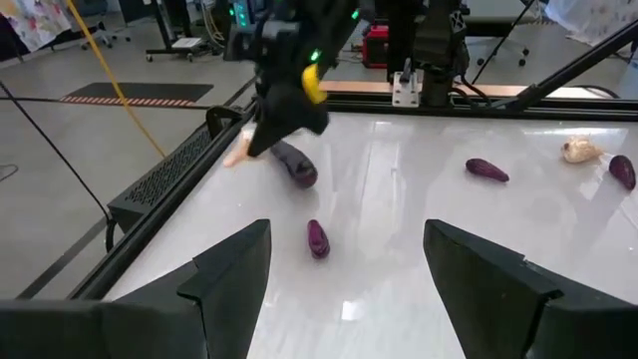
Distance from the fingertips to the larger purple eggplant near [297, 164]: 353 millimeters.
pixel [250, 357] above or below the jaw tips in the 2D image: Below.
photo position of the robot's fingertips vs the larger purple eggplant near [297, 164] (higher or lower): Lower.
